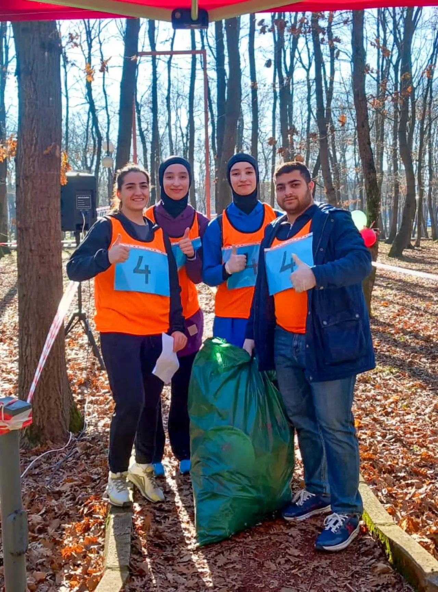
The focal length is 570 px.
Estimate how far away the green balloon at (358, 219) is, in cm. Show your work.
Edges: (354, 210), (363, 229)
Actual size ≈ 19.6 cm
Size in the image = √((363 - 354)² + (229 - 210)²) = 21 px
Depth = focal length · actual size / size in the image = 570 · 19.6 / 21 = 532.0 cm
